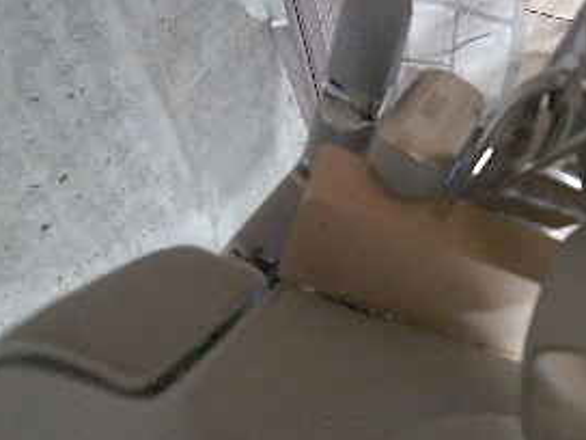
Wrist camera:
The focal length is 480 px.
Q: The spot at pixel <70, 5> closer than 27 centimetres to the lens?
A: no
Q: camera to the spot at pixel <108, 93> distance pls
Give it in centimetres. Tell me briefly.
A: The camera sees the spot at pixel <108, 93> at a depth of 70.7 centimetres.
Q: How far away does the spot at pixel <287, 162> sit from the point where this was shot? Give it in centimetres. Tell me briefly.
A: The distance between the lens and the spot at pixel <287, 162> is 122.1 centimetres.
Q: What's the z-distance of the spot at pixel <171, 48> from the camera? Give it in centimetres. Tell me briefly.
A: From the lens, the spot at pixel <171, 48> is about 78.4 centimetres away.
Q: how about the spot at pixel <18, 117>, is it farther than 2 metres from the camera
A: no
